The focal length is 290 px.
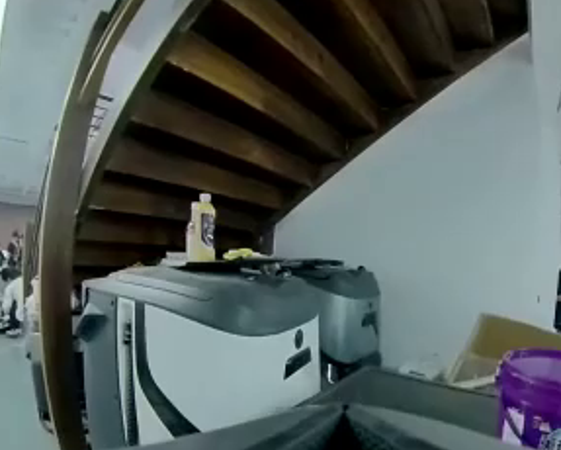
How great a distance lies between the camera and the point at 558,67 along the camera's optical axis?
1213 millimetres

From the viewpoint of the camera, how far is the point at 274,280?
2.555 feet

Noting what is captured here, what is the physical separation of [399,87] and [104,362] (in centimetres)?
177.4

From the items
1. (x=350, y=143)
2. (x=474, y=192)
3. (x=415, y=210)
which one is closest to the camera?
(x=474, y=192)

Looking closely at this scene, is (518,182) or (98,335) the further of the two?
(518,182)

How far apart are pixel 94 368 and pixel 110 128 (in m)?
0.90

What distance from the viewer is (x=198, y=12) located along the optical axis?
35.10 inches

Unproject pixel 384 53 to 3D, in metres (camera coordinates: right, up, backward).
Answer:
(0.444, 0.815, -1.246)

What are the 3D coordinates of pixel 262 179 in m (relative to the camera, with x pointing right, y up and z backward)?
(-0.119, 0.304, -1.994)

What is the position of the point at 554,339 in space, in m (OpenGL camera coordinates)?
(1.057, -0.431, -0.782)

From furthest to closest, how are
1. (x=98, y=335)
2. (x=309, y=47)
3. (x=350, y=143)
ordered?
(x=350, y=143), (x=309, y=47), (x=98, y=335)

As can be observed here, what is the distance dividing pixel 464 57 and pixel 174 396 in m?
2.05

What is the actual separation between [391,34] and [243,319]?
1.47 meters

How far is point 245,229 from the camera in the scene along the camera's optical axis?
7.205 feet

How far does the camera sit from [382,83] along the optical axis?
4.876 feet

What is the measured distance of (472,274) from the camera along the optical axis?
52.50 inches

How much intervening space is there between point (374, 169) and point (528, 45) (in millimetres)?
1236

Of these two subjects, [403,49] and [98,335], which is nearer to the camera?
[98,335]

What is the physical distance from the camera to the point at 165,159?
151.8 cm

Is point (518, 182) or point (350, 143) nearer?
point (518, 182)

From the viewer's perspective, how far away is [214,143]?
4.809ft

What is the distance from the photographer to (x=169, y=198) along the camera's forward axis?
176.8 cm

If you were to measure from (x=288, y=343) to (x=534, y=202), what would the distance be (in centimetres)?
143.2
